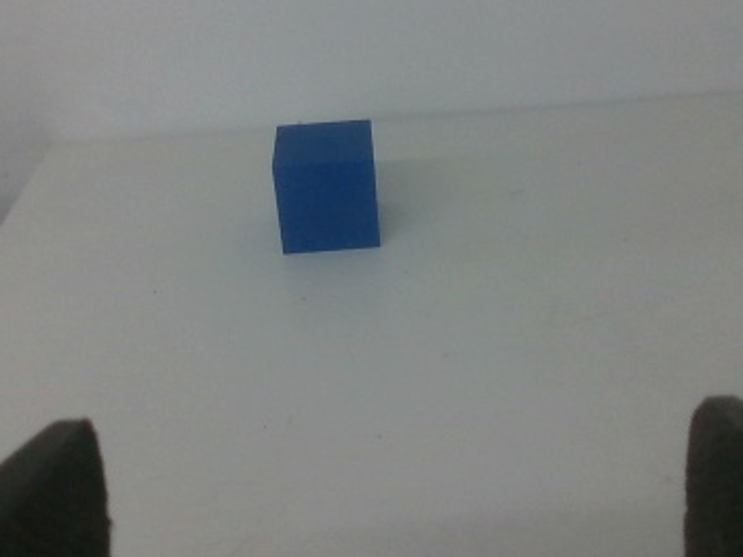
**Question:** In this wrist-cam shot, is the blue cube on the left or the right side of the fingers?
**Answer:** left

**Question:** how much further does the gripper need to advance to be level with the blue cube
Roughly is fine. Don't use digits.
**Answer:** thirty-five centimetres

